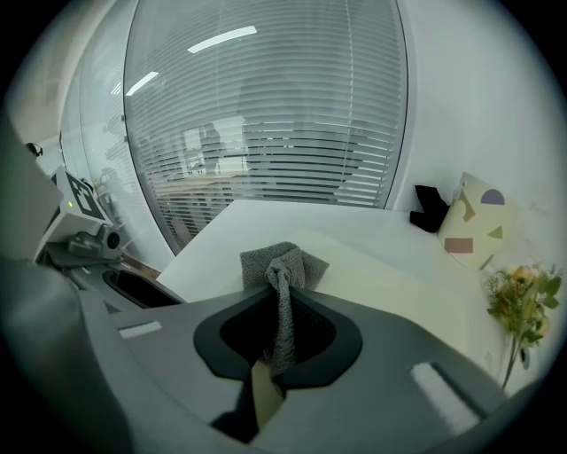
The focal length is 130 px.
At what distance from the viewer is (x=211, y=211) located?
539 mm

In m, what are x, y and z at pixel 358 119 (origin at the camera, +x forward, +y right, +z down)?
(0.280, 0.202, -0.285)

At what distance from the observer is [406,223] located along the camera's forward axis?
0.972 ft

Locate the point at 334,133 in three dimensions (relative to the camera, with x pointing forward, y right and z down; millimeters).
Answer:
(316, 140, -251)

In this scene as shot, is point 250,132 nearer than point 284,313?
No

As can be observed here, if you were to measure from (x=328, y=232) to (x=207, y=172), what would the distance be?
0.46m

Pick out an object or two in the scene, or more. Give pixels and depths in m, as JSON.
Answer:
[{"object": "cloth", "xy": [282, 264], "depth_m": 0.117}, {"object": "case", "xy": [399, 284], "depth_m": 0.161}]

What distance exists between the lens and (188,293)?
0.511 ft

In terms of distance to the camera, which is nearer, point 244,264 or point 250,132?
point 244,264

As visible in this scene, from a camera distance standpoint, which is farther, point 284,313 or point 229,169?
point 229,169

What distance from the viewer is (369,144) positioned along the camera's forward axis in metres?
0.31

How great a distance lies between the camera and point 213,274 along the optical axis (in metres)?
0.19

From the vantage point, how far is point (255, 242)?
254 mm

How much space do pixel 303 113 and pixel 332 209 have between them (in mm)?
280

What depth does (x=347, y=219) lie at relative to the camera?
323 millimetres

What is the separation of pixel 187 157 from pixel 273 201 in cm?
37.6

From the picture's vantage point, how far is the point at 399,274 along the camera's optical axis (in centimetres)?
17.6

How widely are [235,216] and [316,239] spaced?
0.707 ft
